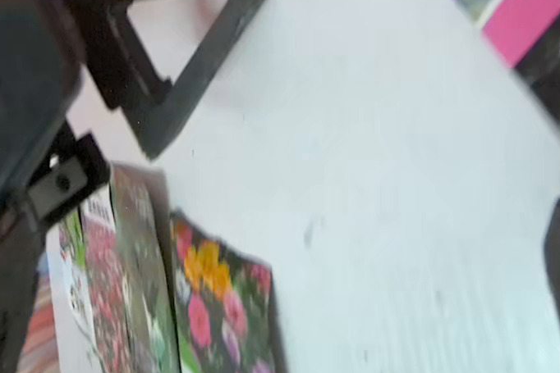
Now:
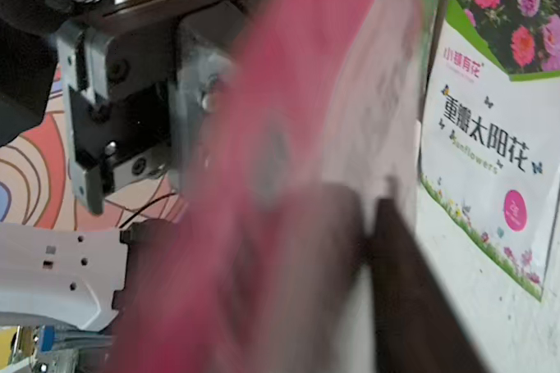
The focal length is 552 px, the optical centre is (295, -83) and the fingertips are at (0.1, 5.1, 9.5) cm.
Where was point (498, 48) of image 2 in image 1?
out of view
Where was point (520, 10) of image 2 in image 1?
[229, 352]
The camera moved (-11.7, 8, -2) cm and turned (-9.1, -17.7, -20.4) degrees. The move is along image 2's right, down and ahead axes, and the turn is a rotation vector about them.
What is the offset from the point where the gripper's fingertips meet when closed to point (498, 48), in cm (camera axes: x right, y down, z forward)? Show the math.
In image 1: out of view, so can't triangulate
Depth: about 28.6 cm
Right of the camera: about 10.5 cm
Down from the camera: about 6.4 cm
From the fingertips = (right, down, depth) - fingertips = (10.5, 6.4, 28.6) - (0.1, 5.1, 9.5) = (10.4, 1.3, 19.1) cm
Between the fingers? no
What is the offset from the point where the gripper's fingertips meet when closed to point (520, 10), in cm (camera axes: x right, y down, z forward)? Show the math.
In image 1: (229, 352)
Lens distortion: small
Corrected for the turn = (229, 352) rotated by (9.1, 17.7, 20.4) degrees = (279, 202)
Disparity in x = 279 - 520 = -241 px
Pixels from centre = 279 - 295 = -16 px
Depth = (focal length * move right - pixels from centre * move ahead) / disparity = (552 * (-11.7) - (-16) * (-2)) / (-241) = (-6458.4 - 32) / (-241) = -6490.4 / (-241) = 26.9 cm
Right of the camera: about 11.0 cm
Down from the camera: about 4.2 cm
From the fingertips = (right, down, depth) - fingertips = (11.0, 4.2, 26.9) - (0.1, 5.1, 9.5) = (10.9, -0.9, 17.4) cm
Between the fingers? no
